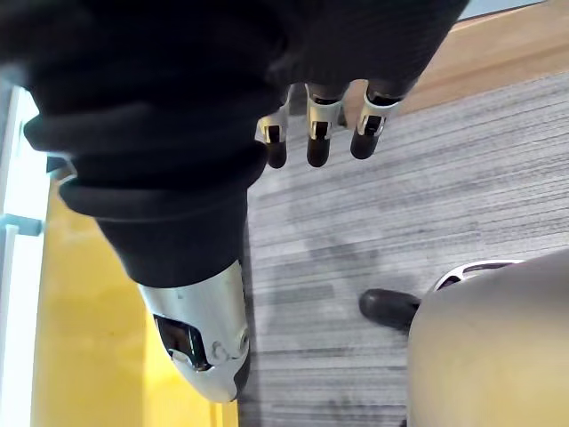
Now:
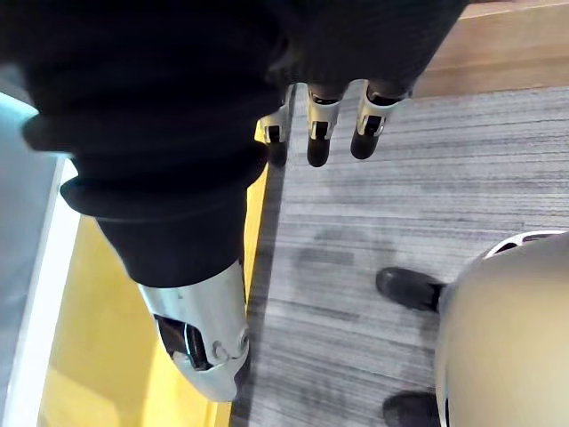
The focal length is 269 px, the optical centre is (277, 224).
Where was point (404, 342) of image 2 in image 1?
[403, 365]
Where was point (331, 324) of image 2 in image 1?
[327, 364]
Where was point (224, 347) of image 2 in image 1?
on the gripper
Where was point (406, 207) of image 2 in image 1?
[369, 229]
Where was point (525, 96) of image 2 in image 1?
[446, 108]
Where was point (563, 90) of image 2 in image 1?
[477, 96]
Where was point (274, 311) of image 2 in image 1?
[267, 365]
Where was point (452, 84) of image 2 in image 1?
hidden
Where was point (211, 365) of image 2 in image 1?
on the gripper
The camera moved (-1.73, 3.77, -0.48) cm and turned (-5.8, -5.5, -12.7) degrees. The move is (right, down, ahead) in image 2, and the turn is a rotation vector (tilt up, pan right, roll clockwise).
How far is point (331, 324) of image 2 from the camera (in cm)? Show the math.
In image 1: (327, 364)
Lens distortion: small
Corrected for the turn = (327, 364) rotated by (5.8, 5.5, 12.7) degrees = (323, 343)
Shift in y = 343 − 324 = 19 px
Pixels from centre = 343 − 224 = 119 px
Depth = (focal length × move down − pixels from centre × move ahead) ÷ shift = (269 × 3.77 − 119 × (-0.48)) ÷ 19 = (1014.13 − (-57.12)) ÷ 19 = 1071.25 ÷ 19 = 56.4 cm
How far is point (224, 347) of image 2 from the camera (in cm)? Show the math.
In image 1: it moves with the camera, so can't triangulate
Depth ≈ 6.6 cm
